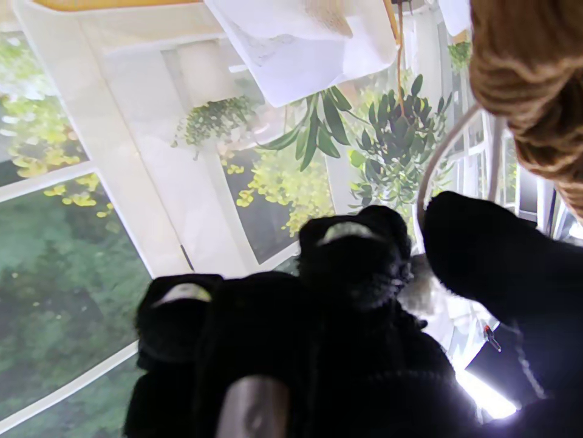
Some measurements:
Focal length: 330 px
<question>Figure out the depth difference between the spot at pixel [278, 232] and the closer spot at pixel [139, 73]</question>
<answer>About 16.3 centimetres</answer>
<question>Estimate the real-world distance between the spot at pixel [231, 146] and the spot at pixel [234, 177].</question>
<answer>About 4.3 centimetres</answer>
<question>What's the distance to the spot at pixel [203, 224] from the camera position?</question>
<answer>About 45.5 centimetres</answer>
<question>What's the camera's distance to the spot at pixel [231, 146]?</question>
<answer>About 45.3 centimetres</answer>
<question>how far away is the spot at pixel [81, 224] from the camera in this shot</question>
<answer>About 37.2 centimetres</answer>
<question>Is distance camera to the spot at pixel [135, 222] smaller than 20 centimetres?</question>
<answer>No</answer>
